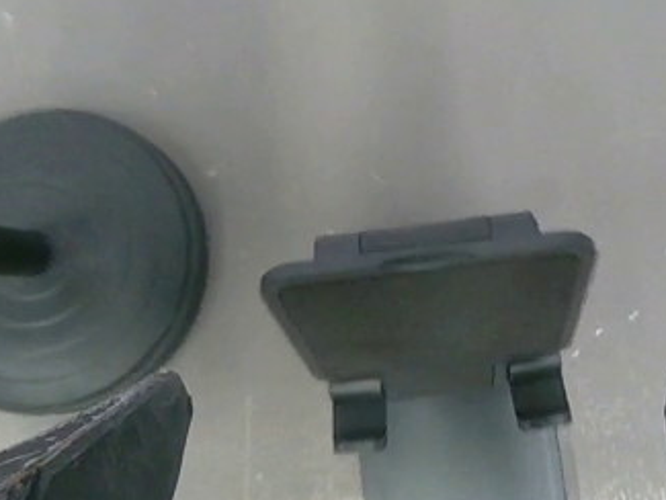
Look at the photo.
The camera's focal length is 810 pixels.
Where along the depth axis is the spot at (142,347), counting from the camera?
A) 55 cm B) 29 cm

B

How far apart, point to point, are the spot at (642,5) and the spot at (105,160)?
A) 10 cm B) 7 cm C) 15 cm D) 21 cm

D

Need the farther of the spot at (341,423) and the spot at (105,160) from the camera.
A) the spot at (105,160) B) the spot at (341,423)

A

